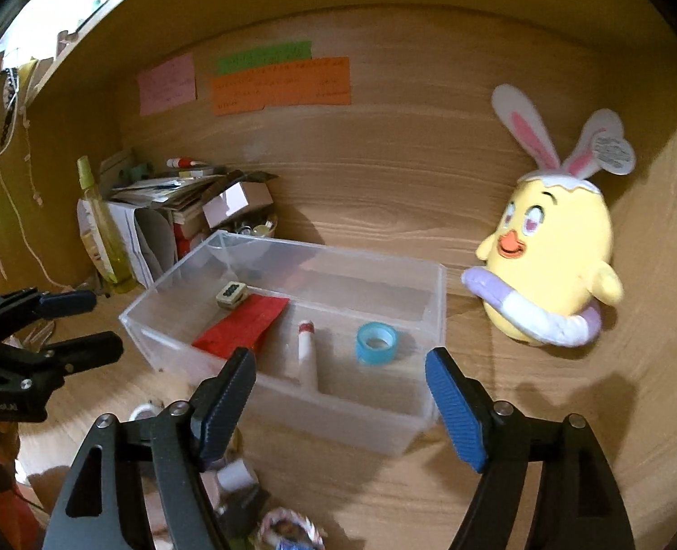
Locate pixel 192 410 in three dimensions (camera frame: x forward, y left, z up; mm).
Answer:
(69, 44, -41)

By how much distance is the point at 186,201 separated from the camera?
31.8 cm

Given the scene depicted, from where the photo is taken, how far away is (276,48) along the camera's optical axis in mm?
264

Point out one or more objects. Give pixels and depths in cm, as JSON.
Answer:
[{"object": "tile", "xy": [231, 294], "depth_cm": 30.3}]

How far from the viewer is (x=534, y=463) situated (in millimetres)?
145

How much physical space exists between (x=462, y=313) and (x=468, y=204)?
0.14 meters

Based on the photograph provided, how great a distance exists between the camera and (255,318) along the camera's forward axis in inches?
11.06

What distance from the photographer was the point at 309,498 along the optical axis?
0.487ft

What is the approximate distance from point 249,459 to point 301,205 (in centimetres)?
32.4

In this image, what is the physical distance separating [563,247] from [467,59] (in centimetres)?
22.9

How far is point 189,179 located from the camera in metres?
0.30

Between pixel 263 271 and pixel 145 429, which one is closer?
pixel 145 429

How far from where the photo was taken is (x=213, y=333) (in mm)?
251

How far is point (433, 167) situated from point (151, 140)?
476mm

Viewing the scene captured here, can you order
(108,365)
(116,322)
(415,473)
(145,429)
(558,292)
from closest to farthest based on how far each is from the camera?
(145,429) → (415,473) → (558,292) → (108,365) → (116,322)

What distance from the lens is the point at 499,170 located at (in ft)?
0.93

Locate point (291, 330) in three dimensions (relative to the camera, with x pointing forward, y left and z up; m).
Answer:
(0.285, 0.049, -0.057)

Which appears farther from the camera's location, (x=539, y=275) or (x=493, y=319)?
(x=493, y=319)
